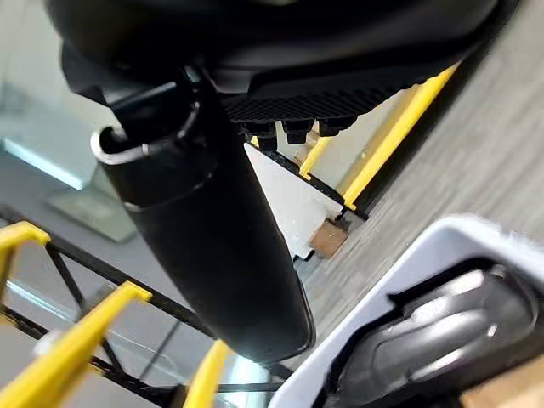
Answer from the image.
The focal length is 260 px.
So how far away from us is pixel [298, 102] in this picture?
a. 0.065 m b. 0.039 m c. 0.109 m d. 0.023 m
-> a
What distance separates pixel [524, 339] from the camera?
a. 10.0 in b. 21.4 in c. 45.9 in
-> a
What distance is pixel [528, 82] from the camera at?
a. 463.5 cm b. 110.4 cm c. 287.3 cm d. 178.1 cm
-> b
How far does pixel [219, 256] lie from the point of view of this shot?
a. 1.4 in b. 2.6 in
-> b
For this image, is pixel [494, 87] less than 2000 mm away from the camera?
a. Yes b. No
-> a
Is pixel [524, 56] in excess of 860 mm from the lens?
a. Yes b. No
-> a
